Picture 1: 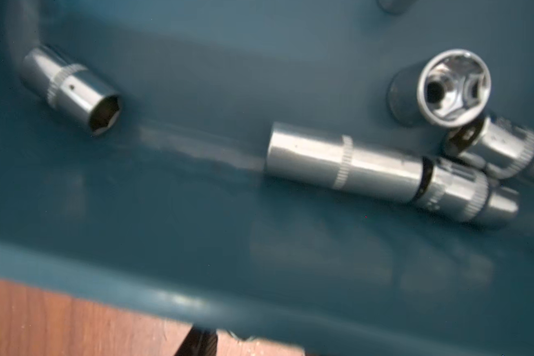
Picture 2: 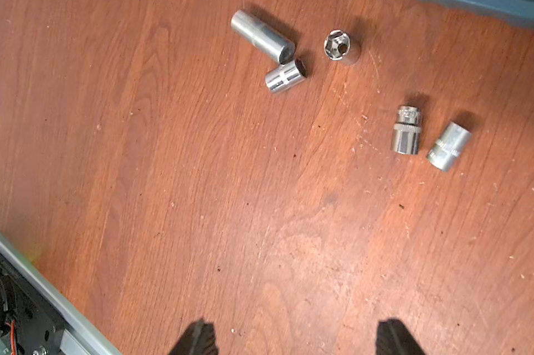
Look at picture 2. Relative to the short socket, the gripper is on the left.
